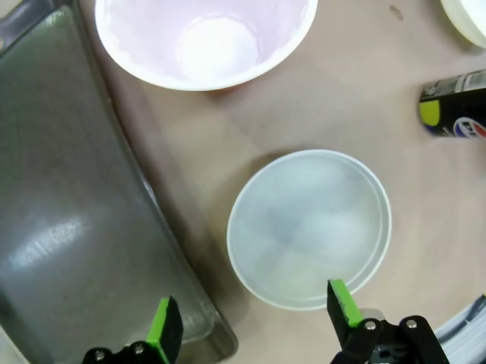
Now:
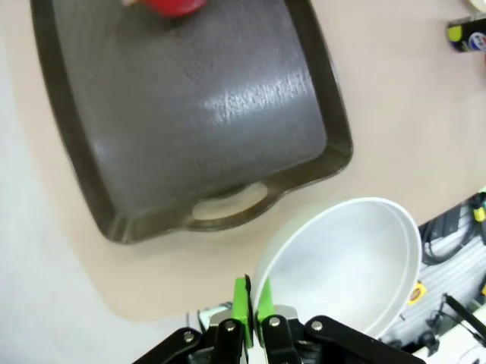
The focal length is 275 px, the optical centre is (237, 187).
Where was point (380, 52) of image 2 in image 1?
[304, 166]
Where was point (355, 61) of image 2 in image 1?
[255, 198]
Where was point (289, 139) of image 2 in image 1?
hidden
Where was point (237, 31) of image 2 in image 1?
[73, 208]
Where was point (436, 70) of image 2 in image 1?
[418, 153]
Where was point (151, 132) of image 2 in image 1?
[40, 309]
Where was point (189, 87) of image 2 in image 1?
[51, 274]
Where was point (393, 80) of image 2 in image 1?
[334, 202]
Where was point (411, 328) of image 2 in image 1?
out of view
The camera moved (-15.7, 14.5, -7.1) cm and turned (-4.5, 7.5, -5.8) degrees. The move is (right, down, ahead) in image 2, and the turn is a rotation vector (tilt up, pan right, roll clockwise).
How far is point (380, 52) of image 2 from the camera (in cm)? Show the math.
Same point in image 1: (304, 166)
Lens distortion: too large to triangulate
Depth ≈ 29.3 cm
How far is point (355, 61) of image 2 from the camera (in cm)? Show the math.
Same point in image 1: (255, 198)
Lens distortion: too large to triangulate
Depth ≈ 29.0 cm
